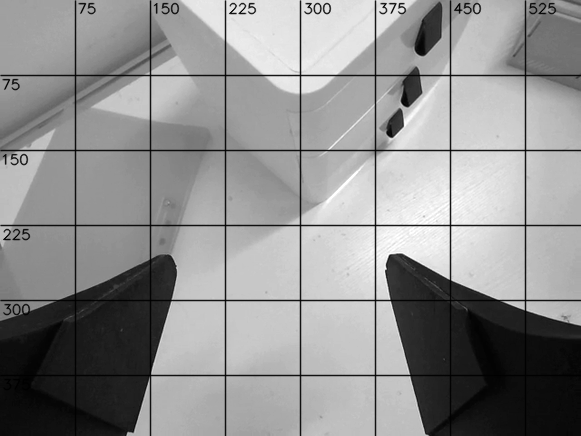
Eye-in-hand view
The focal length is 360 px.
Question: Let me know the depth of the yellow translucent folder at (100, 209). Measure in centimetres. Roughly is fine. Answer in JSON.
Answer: {"value_cm": 47}

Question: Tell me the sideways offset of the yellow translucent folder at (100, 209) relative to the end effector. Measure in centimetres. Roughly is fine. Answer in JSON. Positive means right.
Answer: {"right_cm": -25}

